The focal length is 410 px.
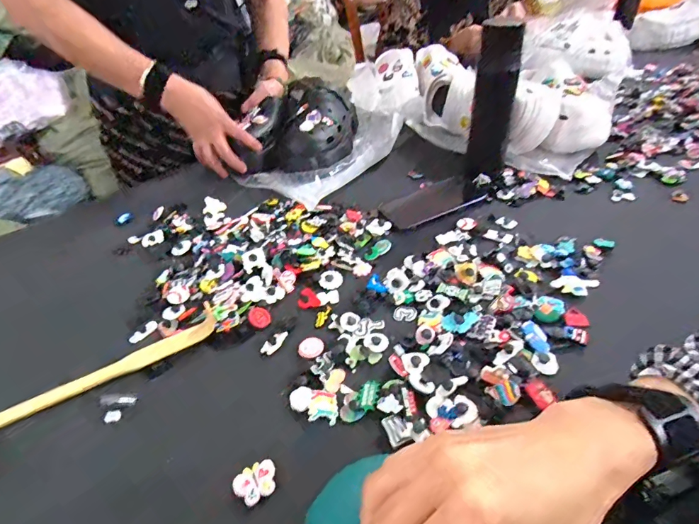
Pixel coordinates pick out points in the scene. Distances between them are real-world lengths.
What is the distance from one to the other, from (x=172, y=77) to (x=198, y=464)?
0.587m

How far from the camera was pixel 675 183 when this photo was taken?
647mm

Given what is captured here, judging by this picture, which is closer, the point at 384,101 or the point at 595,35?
the point at 384,101

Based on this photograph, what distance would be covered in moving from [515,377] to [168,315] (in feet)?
1.324

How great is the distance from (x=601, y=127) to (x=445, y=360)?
569mm

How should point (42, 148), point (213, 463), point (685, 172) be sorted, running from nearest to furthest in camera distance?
point (213, 463) → point (685, 172) → point (42, 148)

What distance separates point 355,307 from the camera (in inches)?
19.36

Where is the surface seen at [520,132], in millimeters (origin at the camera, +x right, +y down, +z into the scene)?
(285, -216, 676)

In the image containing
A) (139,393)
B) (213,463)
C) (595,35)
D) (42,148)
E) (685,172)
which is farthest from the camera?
(42,148)

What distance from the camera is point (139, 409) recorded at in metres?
0.406

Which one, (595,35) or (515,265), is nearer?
(515,265)

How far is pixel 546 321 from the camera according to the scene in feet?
1.472

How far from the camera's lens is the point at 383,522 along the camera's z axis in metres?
0.201

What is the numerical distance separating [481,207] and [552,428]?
1.463ft

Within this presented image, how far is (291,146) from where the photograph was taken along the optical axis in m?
0.722

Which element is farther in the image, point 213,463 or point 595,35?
point 595,35

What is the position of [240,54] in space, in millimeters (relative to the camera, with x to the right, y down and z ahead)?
(-219, -417, 817)

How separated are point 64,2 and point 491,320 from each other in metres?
0.748

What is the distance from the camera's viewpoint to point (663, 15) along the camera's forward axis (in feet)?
3.737

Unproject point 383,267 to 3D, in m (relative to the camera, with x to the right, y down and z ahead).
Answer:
(0.046, 0.007, 0.547)

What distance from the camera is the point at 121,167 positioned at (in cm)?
83.4

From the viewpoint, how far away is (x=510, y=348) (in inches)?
16.76

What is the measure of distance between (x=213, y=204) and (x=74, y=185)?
1661mm
